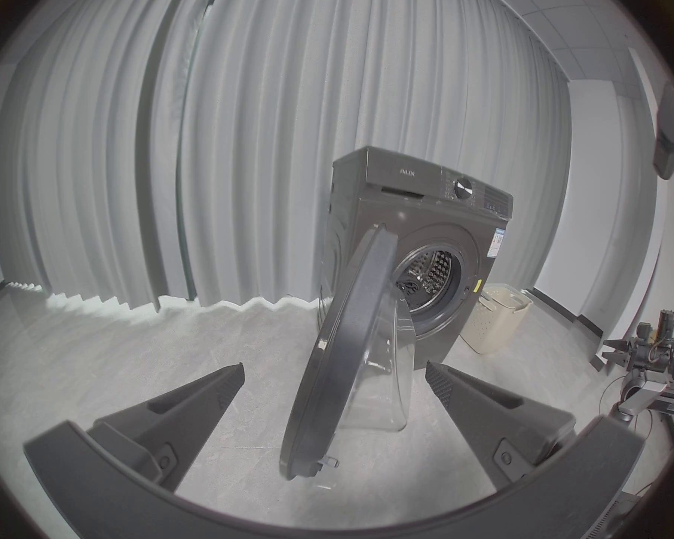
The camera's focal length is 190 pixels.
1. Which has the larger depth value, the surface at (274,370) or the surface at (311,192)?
the surface at (311,192)
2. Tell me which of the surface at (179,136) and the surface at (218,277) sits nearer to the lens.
the surface at (179,136)
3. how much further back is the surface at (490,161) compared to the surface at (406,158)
0.589 m
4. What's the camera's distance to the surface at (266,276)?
1.066 m
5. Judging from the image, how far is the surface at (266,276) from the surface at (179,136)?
0.842 m
